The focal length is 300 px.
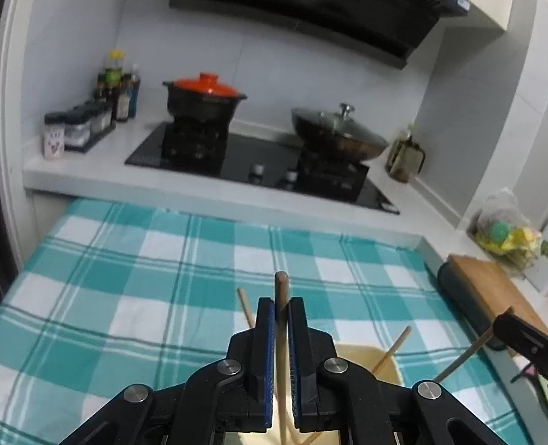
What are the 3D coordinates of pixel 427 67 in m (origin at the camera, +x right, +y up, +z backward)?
(0.644, 0.658, -1.030)

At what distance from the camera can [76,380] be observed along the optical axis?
10.31 inches

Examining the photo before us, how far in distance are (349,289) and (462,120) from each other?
781 mm

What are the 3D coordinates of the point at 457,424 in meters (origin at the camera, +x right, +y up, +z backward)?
(0.045, -0.049, -0.051)

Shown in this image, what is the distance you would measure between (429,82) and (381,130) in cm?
31.6

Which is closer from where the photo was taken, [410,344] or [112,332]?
[112,332]

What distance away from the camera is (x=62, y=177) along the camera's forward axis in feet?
1.743

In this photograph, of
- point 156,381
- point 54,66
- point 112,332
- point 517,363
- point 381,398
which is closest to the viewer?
point 381,398

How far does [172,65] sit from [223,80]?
0.658ft

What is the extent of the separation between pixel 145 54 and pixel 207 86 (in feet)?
1.354

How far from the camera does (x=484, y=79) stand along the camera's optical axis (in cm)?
75.4

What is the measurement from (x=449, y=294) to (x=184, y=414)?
68.7 cm

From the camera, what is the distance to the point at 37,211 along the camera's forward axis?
568 mm

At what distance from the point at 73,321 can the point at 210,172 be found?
1.521 feet

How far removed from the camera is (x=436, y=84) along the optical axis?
1.016 m

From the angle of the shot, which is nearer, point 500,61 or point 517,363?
point 517,363

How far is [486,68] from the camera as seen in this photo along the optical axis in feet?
2.426

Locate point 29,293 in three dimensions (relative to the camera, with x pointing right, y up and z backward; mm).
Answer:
(-366, -103, -330)

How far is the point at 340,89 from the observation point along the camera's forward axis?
1064 mm

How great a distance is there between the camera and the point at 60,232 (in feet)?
1.508

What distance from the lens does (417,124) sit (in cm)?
113.4

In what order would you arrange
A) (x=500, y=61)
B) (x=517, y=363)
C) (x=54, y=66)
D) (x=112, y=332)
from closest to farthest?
(x=112, y=332)
(x=517, y=363)
(x=54, y=66)
(x=500, y=61)

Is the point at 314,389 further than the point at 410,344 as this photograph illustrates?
No
